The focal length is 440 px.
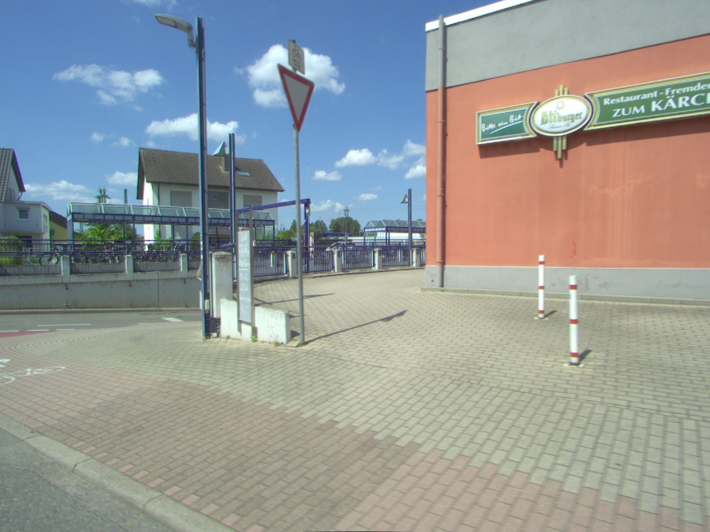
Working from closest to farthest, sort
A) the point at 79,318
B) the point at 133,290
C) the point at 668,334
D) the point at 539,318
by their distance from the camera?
the point at 668,334, the point at 539,318, the point at 79,318, the point at 133,290

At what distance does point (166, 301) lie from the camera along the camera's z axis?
2215 cm

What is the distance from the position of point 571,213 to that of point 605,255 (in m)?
0.90

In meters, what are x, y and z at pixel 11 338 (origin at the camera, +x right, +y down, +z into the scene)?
(-8.23, 1.67, 10.45)

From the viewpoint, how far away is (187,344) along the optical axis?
7.52 meters

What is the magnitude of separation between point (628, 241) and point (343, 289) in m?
6.15

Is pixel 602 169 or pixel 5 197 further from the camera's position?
pixel 5 197

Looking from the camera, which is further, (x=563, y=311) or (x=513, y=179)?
(x=513, y=179)

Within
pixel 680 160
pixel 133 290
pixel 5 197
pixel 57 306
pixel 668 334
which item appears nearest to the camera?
pixel 668 334

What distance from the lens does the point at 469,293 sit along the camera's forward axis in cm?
853

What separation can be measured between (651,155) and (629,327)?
309cm

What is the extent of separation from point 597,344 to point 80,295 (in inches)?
838

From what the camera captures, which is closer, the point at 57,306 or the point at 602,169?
the point at 602,169

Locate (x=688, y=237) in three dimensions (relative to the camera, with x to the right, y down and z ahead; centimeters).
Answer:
(529, -43, 689)

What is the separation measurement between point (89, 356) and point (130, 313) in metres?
14.0

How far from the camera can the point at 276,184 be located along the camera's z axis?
4481cm

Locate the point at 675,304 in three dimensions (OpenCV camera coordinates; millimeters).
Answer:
(5010, 577, 6780)

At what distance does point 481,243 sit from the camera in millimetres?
8643

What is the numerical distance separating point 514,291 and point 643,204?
8.18 feet

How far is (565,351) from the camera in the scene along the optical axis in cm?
501

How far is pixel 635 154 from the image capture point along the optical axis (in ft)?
23.7

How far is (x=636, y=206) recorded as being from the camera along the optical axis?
723 centimetres

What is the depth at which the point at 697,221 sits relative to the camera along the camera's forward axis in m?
6.82
